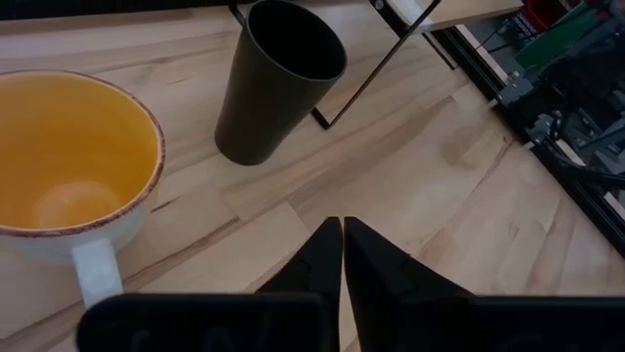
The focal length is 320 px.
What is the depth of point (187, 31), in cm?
34.2
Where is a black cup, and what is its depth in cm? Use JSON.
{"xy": [285, 54], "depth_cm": 25.7}
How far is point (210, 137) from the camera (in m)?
0.296
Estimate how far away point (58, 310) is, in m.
0.189
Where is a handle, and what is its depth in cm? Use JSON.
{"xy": [94, 253], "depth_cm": 14.0}
